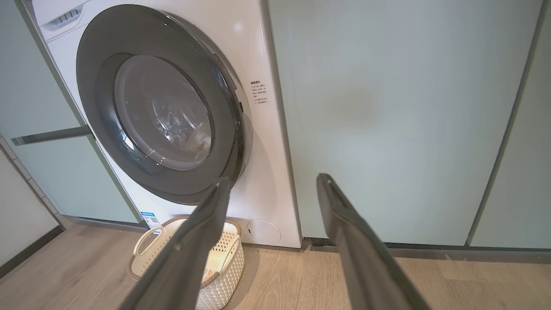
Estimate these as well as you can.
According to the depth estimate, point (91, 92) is 49 centimeters from the camera.
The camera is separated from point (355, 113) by 42 centimeters.
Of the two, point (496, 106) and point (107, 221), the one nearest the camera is point (496, 106).
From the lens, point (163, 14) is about 35 centimeters away.
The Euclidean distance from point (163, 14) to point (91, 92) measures 30 centimeters.
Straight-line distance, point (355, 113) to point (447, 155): 24 centimeters.
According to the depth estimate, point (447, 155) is 45 centimeters from the camera.
